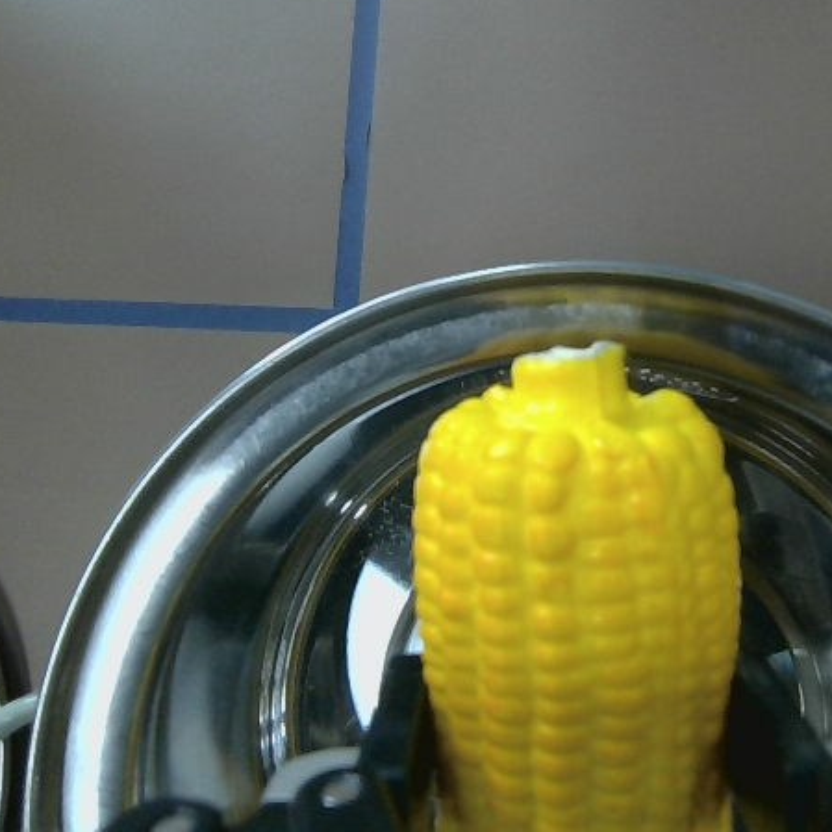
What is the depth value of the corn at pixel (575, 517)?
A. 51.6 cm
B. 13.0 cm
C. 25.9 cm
B
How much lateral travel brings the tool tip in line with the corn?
0.2 cm left.
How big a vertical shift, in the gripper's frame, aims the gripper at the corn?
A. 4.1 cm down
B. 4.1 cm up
B
